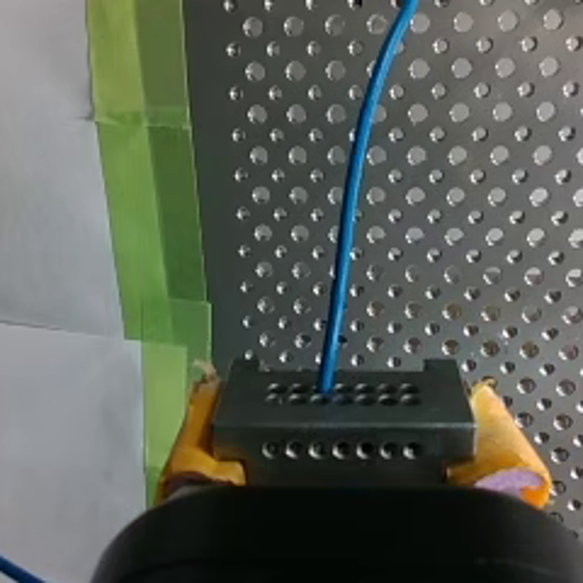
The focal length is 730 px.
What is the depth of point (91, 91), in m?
0.375
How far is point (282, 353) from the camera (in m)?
0.405
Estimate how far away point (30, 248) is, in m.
0.410
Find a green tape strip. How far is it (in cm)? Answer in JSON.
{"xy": [137, 27], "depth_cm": 36.1}
